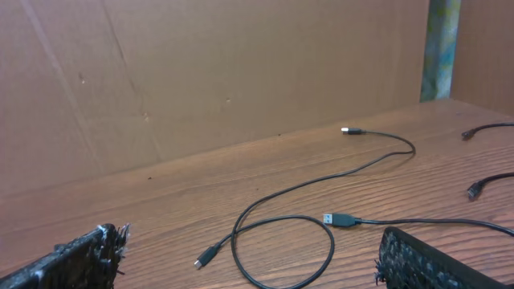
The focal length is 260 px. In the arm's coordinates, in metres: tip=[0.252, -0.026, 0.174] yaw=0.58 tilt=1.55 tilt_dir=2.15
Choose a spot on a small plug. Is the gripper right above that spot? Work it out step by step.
Small plug: at (207, 257)
Going straight down, the gripper lands: below the picture
Offset right in the picture: about -0.099 m
Offset up in the picture: about 0.164 m
Picture right, in the arm's axes = (cos(yaw), sin(yaw)) = (cos(0.58), sin(0.58)) = (0.836, 0.548)
Picture up, in the arm's axes = (-sin(yaw), cos(yaw)) = (-0.548, 0.836)
Move = offset right * picture right + offset up * picture up = -0.099 * (0.836, 0.548) + 0.164 * (-0.548, 0.836) = (-0.173, 0.083) m
Target = tip + move = (0.252, -0.026) + (-0.173, 0.083) = (0.079, 0.057) m
Length of the move = sqrt((-0.173)^2 + 0.083^2) = 0.192 m
Lined up (within 0.02 m)? 0.192 >= 0.02, so no
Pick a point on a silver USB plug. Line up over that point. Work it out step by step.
Silver USB plug: at (337, 218)
Going straight down, the gripper lands: below the picture
Offset right in the picture: about 0.074 m
Offset up in the picture: about 0.195 m
Picture right, in the arm's axes = (cos(yaw), sin(yaw)) = (cos(0.58), sin(0.58)) = (0.836, 0.548)
Picture up, in the arm's axes = (-sin(yaw), cos(yaw)) = (-0.548, 0.836)
Move = offset right * picture right + offset up * picture up = 0.074 * (0.836, 0.548) + 0.195 * (-0.548, 0.836) = (-0.045, 0.204) m
Target = tip + move = (0.252, -0.026) + (-0.045, 0.204) = (0.207, 0.178) m
Length of the move = sqrt((-0.045)^2 + 0.204^2) = 0.209 m
Lined up to begin with (within 0.02 m)? 0.209 >= 0.02, so no
